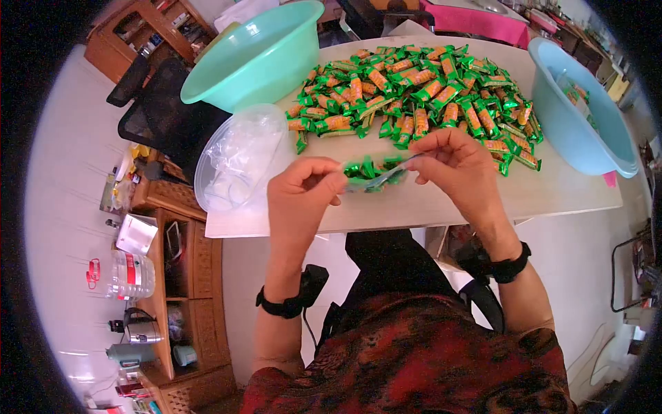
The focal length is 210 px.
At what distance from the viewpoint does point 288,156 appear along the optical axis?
1.300 ft

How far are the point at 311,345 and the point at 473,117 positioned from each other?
0.54 m

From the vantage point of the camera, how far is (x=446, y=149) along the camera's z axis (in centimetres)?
21.4

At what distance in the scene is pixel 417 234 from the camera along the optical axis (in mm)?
988

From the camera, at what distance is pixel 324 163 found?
0.734 feet

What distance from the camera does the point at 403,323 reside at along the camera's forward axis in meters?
0.33

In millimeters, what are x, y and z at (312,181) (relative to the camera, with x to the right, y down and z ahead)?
(-40, -44, 240)

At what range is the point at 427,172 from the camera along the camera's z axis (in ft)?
0.67

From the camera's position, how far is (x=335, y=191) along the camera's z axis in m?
0.23

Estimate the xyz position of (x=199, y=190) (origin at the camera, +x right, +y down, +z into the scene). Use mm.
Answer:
(-294, -57, 346)

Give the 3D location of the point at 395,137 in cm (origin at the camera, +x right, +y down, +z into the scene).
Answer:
(9.0, -15.3, 36.8)

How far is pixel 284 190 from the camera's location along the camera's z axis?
0.21 metres

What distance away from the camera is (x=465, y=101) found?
283 mm
